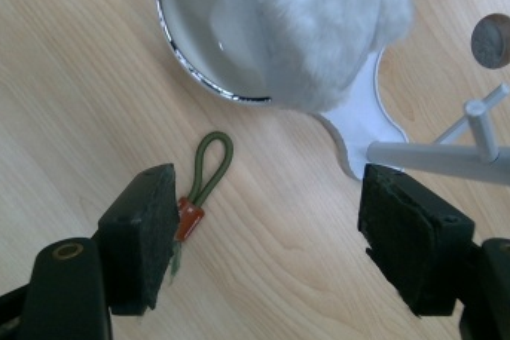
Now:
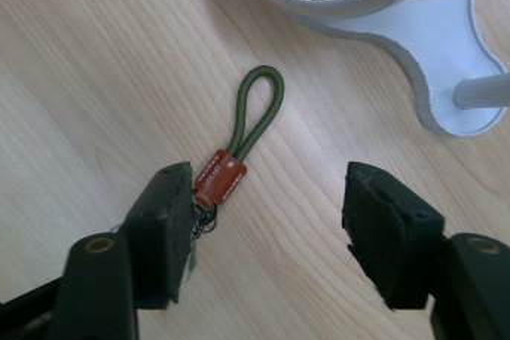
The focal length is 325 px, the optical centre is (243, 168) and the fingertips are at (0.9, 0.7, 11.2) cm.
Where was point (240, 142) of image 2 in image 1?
[198, 191]
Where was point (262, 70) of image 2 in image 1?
[216, 135]
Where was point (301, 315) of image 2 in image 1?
[252, 332]
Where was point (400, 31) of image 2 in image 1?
[324, 108]
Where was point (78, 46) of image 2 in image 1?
[67, 116]
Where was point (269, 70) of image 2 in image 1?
[221, 135]
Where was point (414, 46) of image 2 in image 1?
[334, 117]
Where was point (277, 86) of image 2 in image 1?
[227, 147]
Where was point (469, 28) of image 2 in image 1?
[375, 104]
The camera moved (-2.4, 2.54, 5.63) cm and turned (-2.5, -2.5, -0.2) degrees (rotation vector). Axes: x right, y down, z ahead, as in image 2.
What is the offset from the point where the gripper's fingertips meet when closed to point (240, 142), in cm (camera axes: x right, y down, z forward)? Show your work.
In image 1: (198, 191)
Lens distortion: small
With the camera's turn undone = (198, 191) rotated by (2.5, 2.5, 0.2) degrees = (212, 177)
Parallax in y = 177 − 142 = 35 px
Pixels from centre = 177 − 168 = 9 px
Depth = (focal length × move down − pixels from centre × move ahead) ÷ parallax = (325 × 2.54 − 9 × 5.63) ÷ 35 = (825.5 − 50.67) ÷ 35 = 774.83 ÷ 35 = 22.1 cm
Right of the camera = (x − centre x) × depth ÷ focal length = (240 − 243) × 22.1 ÷ 325 = -0.2 cm
Down from the camera = (y − centre y) × depth ÷ focal length = (142 − 168) × 22.1 ÷ 325 = -1.8 cm
Offset = (right, down, depth) − fingertips = (-0.2, -1.8, 22.1) − (0.9, 0.7, 11.2) = (-1.1, -2.5, 10.9) cm
Would the fingertips close on that exact spot? no
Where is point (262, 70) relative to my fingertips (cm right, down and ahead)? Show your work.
In image 1: (216, 135)
Lens distortion: small
With the camera's turn undone = (216, 135) rotated by (2.5, 2.5, 0.2) degrees = (230, 121)
Parallax in y = 121 − 70 = 51 px
Pixels from centre = 121 − 168 = -47 px
Depth = (focal length × move down − pixels from centre × move ahead) ÷ parallax = (325 × 2.54 − (-47) × 5.63) ÷ 51 = (825.5 − (-264.61)) ÷ 51 = 1090.11 ÷ 51 = 21.4 cm
Right of the camera = (x − centre x) × depth ÷ focal length = (262 − 243) × 21.4 ÷ 325 = 1.3 cm
Down from the camera = (y − centre y) × depth ÷ focal length = (70 − 168) × 21.4 ÷ 325 = -6.5 cm
Offset = (right, down, depth) − fingertips = (1.3, -6.5, 21.4) − (0.9, 0.7, 11.2) = (0.4, -7.2, 10.2) cm
Would the fingertips close on that exact spot? no
